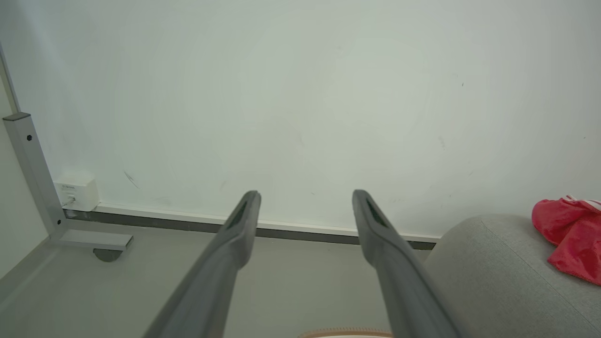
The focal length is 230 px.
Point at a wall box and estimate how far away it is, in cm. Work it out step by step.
Pixel: (75, 193)
Edges: (72, 173), (81, 210)
Span in the image = sqrt((81 - 72)^2 + (210 - 173)^2) = 38 px
Physical span: about 10.9 cm
Depth = focal length * physical span / span in the image = 230 * 10.9 / 38 = 66.0 cm
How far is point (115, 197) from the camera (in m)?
0.687
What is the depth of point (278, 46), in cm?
53.4
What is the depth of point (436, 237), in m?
0.880
